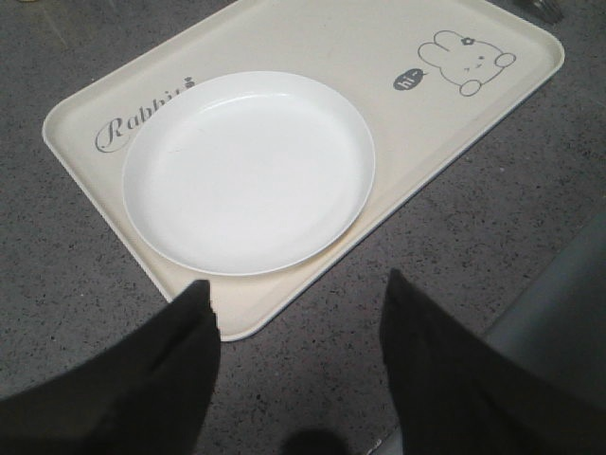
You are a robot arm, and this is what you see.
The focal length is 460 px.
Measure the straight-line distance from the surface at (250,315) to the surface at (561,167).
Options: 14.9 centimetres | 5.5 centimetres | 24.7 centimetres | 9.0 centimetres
24.7 centimetres
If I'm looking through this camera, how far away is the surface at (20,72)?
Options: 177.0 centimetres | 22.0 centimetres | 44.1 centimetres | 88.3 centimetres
44.1 centimetres
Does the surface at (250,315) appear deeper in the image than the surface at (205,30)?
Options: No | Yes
No
